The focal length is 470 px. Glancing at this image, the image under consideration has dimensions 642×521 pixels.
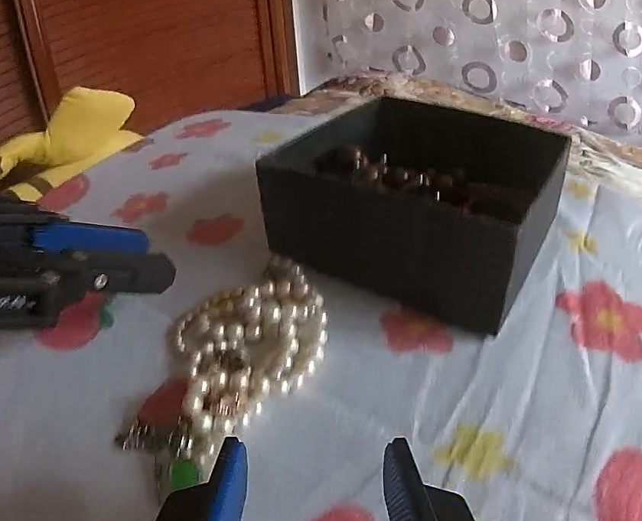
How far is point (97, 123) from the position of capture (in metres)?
0.650

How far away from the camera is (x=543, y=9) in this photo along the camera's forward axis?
1589 mm

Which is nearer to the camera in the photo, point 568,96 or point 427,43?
point 568,96

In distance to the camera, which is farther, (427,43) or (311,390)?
(427,43)

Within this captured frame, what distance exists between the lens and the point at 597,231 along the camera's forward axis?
0.263m

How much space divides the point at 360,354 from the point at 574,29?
198.5 cm

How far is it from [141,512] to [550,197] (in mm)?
228

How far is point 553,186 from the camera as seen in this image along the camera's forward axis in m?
0.211

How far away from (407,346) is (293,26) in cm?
235.3

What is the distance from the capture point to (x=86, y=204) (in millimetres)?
344

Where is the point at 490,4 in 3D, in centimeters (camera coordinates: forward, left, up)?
(169.6, -70.3, 111.1)

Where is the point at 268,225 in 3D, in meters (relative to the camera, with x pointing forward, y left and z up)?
(0.243, 0.027, 0.018)

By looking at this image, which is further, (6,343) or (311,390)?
(6,343)

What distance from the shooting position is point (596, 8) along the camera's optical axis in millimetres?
1463

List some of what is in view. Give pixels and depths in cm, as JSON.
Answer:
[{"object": "box", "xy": [394, 257], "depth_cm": 20.4}, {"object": "pearls", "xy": [252, 332], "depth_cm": 19.8}]

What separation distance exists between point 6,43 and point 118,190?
2.084 feet

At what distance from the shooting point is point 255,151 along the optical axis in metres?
0.385

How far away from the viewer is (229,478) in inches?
3.61
